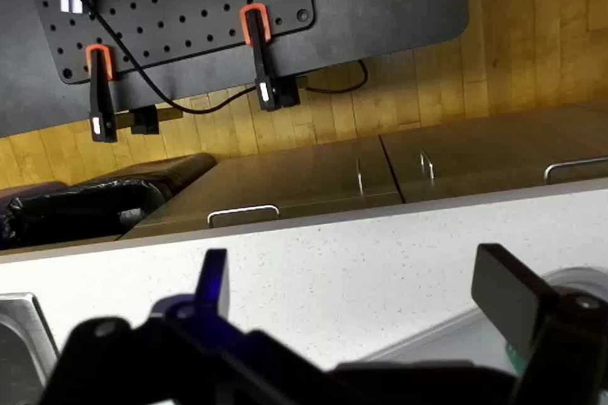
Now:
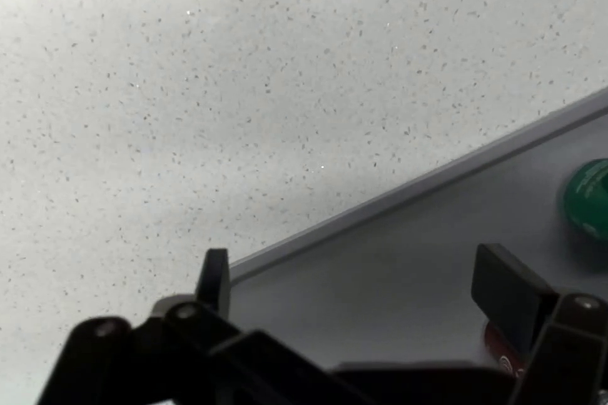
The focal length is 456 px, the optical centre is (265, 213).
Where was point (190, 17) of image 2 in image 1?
[263, 256]
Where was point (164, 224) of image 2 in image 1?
hidden
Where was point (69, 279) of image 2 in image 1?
hidden
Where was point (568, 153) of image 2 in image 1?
hidden
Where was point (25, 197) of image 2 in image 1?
hidden
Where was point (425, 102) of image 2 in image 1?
[408, 294]
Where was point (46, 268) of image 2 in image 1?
hidden
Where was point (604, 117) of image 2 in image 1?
hidden
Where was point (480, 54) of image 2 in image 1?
[440, 267]
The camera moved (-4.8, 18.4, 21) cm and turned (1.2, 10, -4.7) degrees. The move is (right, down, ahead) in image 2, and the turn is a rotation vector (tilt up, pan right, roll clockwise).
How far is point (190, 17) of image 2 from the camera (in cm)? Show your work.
Same point in image 1: (263, 256)
Lens distortion: small
With the camera's turn undone = (263, 256) rotated by (-1.2, -10, 4.7) degrees = (179, 263)
Parallax in y = 263 - 17 = 246 px
Pixels from centre = 263 - 213 = 50 px
Depth = (focal length * move down - pixels from centre * move ahead) / parallax = (456 * 18.4 - 50 * 21) / 246 = (8390.4 - 1050) / 246 = 7340.4 / 246 = 29.8 cm
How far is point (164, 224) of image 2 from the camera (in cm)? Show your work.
Same point in image 1: hidden, so can't triangulate
Depth by eye: about 34.0 cm
